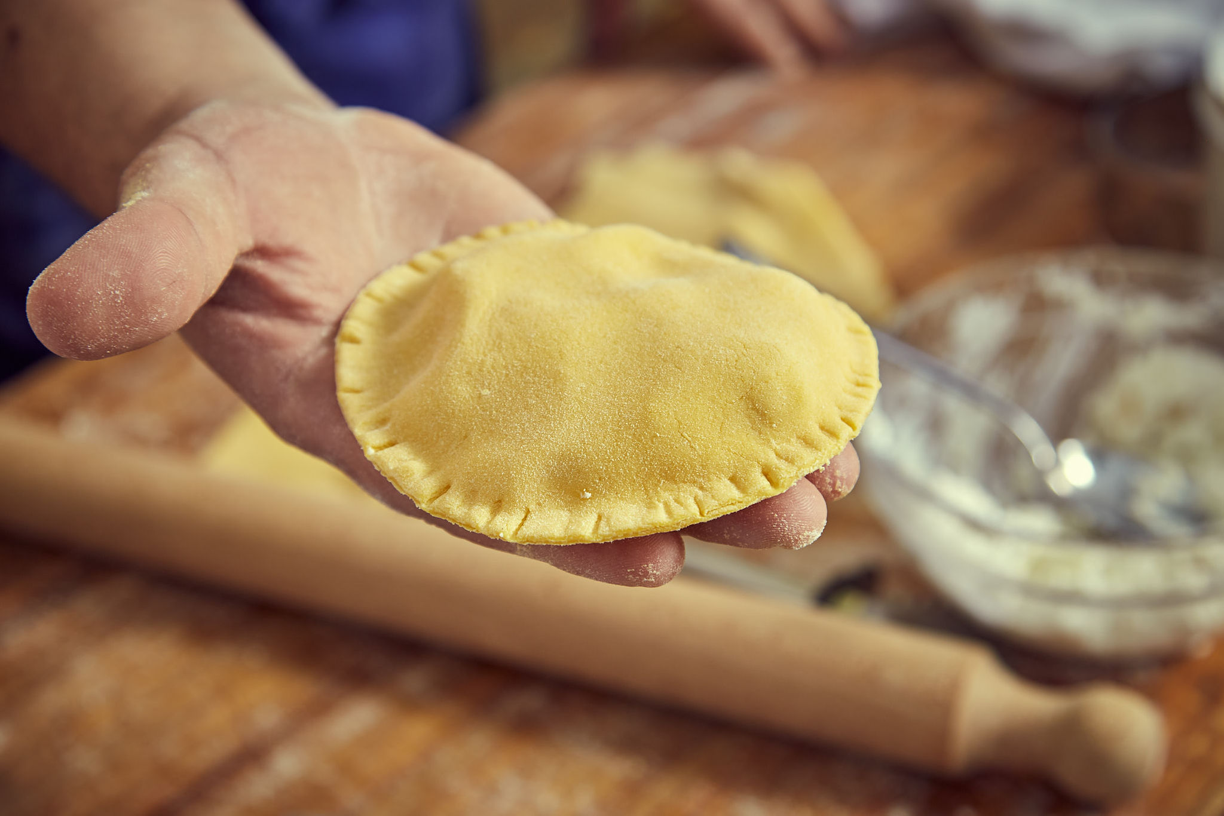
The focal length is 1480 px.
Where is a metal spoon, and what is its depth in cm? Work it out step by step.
Location: (1060, 463)
Opposite edges: (722, 242), (1196, 532)
Span in pixels = √((1196 − 722)² + (532 − 242)²) = 556 px
Physical span ≈ 15.6 cm
Depth = focal length × physical span ÷ span in pixels = 1480 × 15.6 ÷ 556 = 41.5 cm
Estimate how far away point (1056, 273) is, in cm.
45.6
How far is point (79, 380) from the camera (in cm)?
48.1
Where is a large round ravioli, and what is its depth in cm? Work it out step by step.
Location: (597, 382)
Opposite edges: (337, 378), (877, 382)
Span in pixels = √((877 − 337)² + (382 − 378)²) = 540 px
Physical span ≈ 10.4 cm
Depth = focal length × physical span ÷ span in pixels = 1480 × 10.4 ÷ 540 = 28.5 cm
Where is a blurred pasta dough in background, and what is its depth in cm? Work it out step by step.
Location: (737, 213)
Opposite edges: (585, 164), (891, 287)
Span in pixels = √((891 − 585)² + (287 − 164)²) = 330 px
Physical span ≈ 11.3 cm
Depth = focal length × physical span ÷ span in pixels = 1480 × 11.3 ÷ 330 = 50.7 cm
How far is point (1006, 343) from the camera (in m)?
0.46
